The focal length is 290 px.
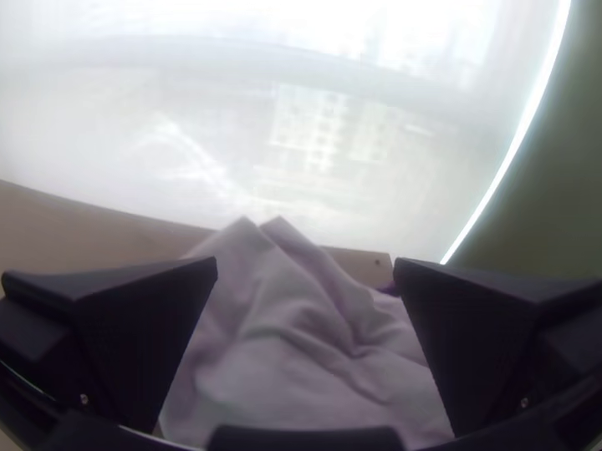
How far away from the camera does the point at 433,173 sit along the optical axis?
51.8cm

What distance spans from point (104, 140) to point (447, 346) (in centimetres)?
65.9

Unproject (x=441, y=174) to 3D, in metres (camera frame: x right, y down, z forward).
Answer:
(0.281, -0.097, 0.519)

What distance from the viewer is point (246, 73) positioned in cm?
41.4

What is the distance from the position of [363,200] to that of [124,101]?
0.52 m

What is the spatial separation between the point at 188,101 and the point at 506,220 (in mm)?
716

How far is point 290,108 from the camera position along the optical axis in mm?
453

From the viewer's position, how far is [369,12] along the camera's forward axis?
0.34 meters

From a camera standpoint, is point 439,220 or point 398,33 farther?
point 439,220

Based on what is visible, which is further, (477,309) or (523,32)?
(523,32)

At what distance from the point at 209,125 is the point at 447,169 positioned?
0.46 metres

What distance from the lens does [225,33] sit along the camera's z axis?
0.37 m

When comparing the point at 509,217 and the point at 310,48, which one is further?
the point at 509,217

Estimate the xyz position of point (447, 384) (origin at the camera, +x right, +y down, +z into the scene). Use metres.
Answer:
(0.043, 0.049, 0.068)

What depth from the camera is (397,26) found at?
346 mm

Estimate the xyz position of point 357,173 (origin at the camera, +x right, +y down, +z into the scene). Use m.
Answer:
(0.106, -0.097, 0.528)

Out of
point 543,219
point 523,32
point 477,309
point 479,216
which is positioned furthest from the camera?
point 479,216

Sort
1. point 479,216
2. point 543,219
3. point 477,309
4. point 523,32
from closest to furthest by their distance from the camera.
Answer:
point 477,309
point 523,32
point 543,219
point 479,216

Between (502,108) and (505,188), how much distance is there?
0.19 meters

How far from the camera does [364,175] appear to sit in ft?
1.74

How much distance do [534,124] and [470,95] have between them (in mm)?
179

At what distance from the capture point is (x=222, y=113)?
461 mm

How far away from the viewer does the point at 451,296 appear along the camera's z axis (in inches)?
2.71
